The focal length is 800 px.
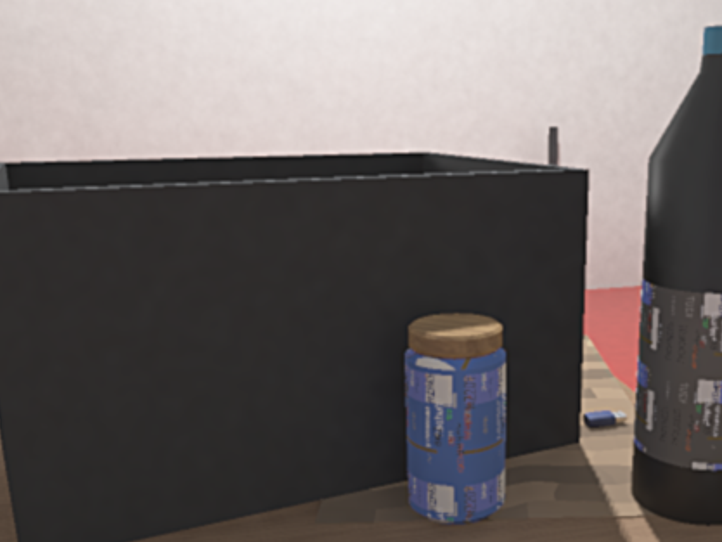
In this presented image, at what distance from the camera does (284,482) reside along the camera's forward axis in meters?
0.549

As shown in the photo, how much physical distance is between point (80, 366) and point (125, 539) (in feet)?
0.381

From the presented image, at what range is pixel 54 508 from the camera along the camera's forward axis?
19.81 inches

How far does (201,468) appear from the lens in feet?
1.734

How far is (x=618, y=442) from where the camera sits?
62.5 cm

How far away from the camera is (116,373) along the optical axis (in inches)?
19.75

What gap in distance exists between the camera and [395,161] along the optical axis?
847 mm

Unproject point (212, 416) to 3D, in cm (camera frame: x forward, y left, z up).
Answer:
(52.5, 9.3, -9.3)

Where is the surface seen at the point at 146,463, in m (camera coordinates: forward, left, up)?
(0.516, 0.131, -0.120)

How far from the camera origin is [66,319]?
488 millimetres

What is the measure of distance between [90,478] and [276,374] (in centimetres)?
12.5

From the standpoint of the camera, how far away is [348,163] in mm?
831

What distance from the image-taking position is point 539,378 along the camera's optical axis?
60.4 centimetres

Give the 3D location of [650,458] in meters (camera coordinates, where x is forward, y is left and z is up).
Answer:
(0.506, -0.191, -0.124)
